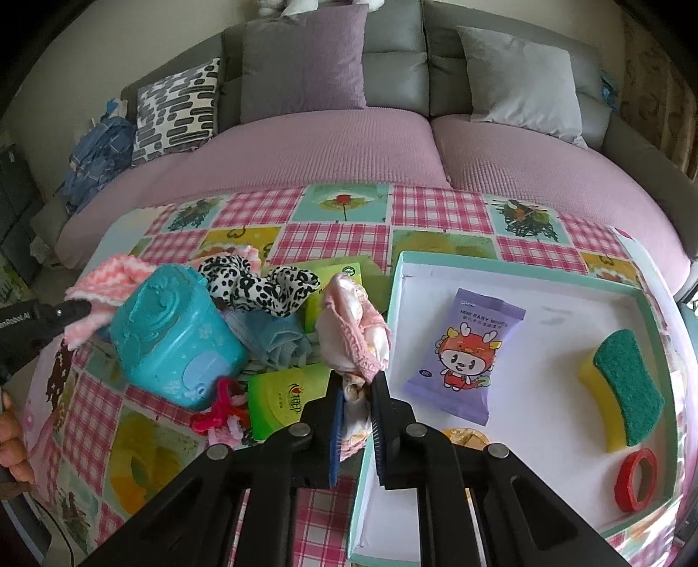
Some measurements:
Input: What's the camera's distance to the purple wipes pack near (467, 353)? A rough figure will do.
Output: That's 17cm.
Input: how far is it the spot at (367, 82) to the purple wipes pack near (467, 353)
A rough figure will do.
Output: Close to 86cm.
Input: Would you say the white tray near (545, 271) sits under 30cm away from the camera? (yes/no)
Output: Yes.
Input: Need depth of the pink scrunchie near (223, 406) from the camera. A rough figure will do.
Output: Maybe 17cm.
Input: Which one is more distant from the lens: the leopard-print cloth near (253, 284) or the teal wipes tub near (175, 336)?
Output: I'd go with the leopard-print cloth.
